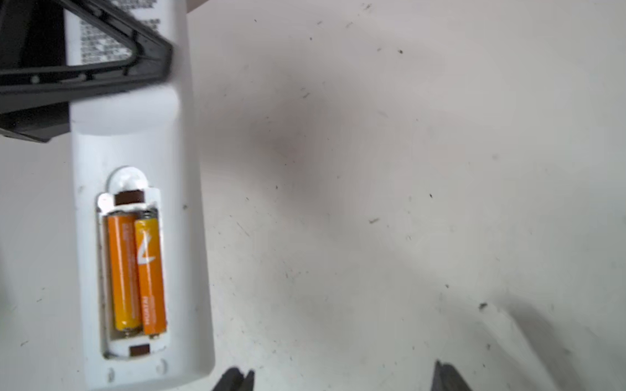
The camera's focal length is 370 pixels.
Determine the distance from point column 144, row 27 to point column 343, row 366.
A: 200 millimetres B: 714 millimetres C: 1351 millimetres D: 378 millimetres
A
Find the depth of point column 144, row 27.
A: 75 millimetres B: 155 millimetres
B
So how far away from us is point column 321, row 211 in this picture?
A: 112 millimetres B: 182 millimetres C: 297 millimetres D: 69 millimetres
C
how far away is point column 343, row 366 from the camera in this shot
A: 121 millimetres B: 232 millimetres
B
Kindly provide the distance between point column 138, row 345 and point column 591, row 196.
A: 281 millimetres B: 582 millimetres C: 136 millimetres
A
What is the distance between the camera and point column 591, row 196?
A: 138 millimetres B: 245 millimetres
B
